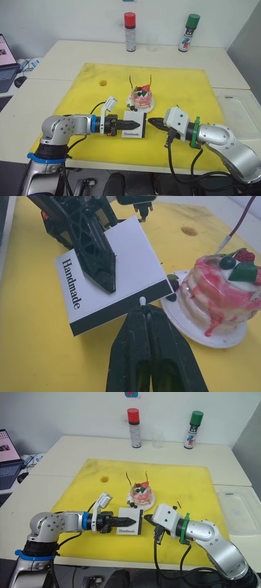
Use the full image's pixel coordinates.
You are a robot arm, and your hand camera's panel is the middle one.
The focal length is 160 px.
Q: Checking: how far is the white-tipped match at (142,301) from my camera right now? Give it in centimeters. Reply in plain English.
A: Along the camera's viewing axis, the white-tipped match at (142,301) is 11.3 centimeters out.
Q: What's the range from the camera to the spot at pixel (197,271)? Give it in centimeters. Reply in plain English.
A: Looking through the camera, the spot at pixel (197,271) is about 17.5 centimeters away.
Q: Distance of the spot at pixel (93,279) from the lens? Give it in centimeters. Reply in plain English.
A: The depth of the spot at pixel (93,279) is 13.1 centimeters.
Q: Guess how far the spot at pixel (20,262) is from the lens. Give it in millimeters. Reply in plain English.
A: The range from the camera to the spot at pixel (20,262) is 204 millimeters.
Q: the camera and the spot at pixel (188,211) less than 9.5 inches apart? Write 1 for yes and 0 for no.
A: 0
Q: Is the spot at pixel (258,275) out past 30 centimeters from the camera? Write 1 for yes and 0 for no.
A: 0
